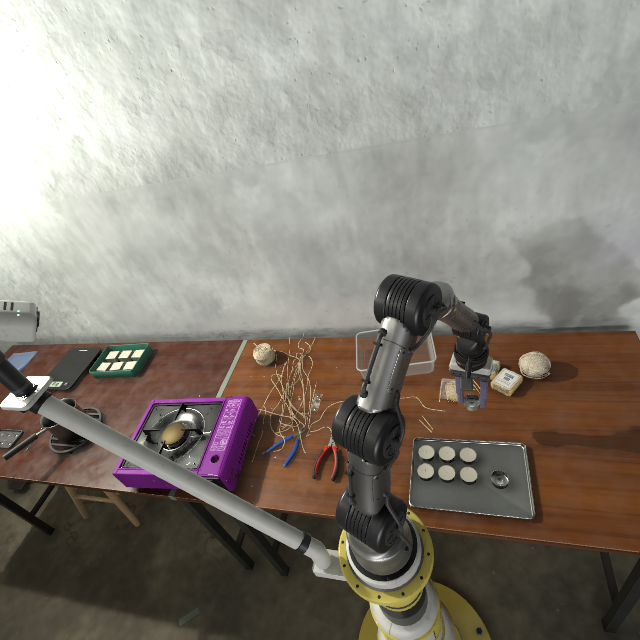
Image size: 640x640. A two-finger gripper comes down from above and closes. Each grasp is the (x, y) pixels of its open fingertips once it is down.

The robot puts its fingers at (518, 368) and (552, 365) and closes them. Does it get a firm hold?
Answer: Yes

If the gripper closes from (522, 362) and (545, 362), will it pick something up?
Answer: No

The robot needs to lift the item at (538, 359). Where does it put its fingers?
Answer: [[516, 366], [553, 365]]

